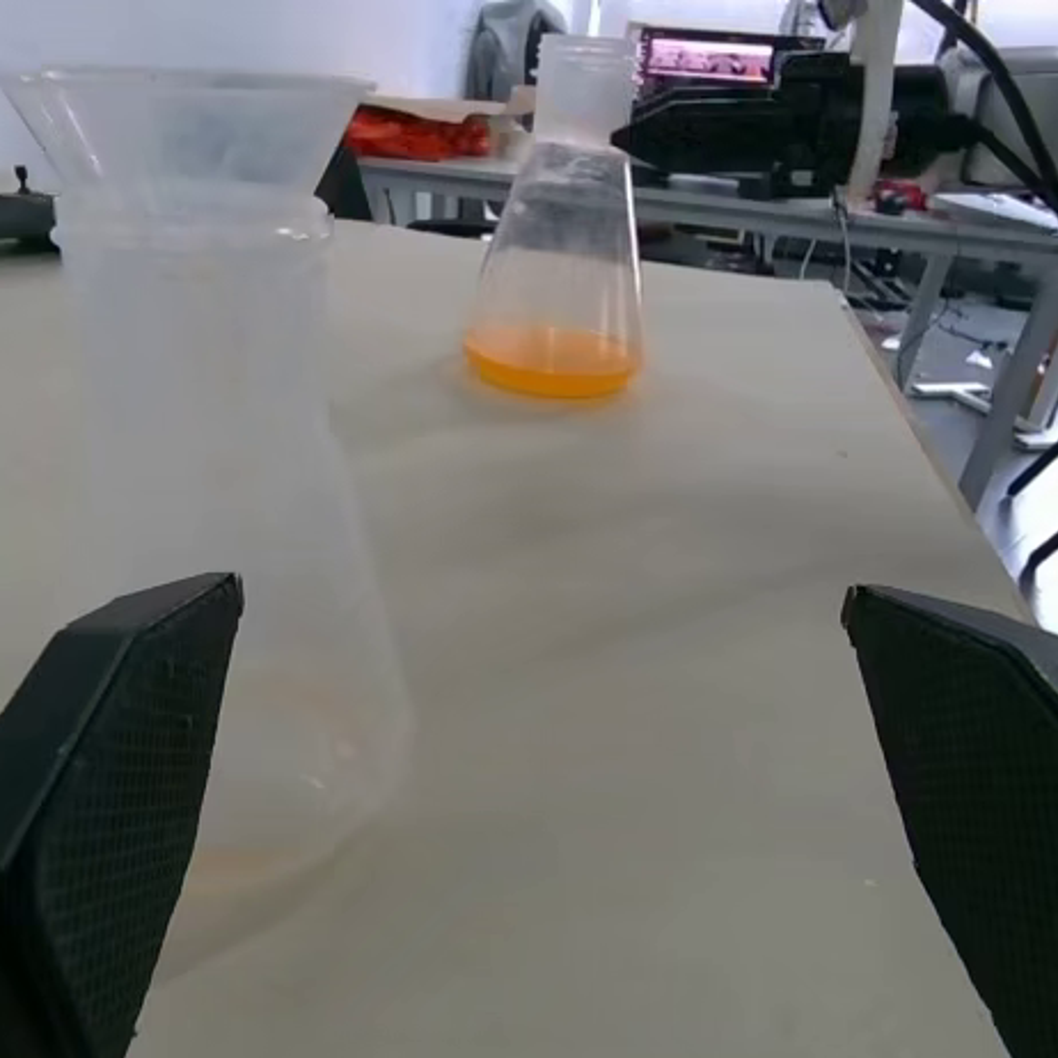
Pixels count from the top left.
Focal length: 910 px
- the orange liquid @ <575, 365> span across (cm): 3.4
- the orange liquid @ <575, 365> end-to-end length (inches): 3.5
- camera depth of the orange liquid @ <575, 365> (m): 0.454
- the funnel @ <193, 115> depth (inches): 5.1
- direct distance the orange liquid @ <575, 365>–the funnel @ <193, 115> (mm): 338
